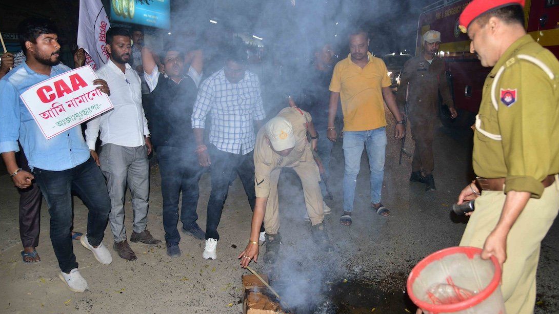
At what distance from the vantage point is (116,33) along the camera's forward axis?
329 cm

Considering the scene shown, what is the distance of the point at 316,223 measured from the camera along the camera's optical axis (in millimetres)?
3691

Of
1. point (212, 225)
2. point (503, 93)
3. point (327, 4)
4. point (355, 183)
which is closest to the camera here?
point (503, 93)

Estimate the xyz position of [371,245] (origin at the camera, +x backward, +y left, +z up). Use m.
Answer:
(-3.72, -0.92, -0.89)

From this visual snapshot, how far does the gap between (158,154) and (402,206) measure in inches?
117

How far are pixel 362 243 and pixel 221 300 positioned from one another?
61.8 inches

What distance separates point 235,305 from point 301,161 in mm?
1406

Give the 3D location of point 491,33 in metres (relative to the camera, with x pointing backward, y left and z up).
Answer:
(-1.71, -0.98, 0.57)

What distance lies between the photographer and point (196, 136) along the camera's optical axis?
3542 mm

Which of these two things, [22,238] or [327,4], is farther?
[327,4]

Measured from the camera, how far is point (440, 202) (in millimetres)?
4726

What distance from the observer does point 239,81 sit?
3584 millimetres

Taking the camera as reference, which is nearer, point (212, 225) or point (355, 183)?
point (212, 225)

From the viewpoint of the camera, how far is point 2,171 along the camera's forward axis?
636cm

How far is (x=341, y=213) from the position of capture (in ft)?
14.8

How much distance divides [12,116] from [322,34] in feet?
17.8

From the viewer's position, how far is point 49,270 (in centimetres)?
333

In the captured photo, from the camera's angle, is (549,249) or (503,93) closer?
(503,93)

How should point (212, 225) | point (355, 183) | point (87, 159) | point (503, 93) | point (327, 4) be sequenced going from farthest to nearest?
point (327, 4) > point (355, 183) > point (212, 225) > point (87, 159) > point (503, 93)

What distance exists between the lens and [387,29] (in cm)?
1940

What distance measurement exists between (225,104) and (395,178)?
3.31 meters

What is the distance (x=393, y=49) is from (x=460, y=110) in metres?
12.0

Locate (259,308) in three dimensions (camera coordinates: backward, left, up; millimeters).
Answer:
(-2550, 139, -1040)
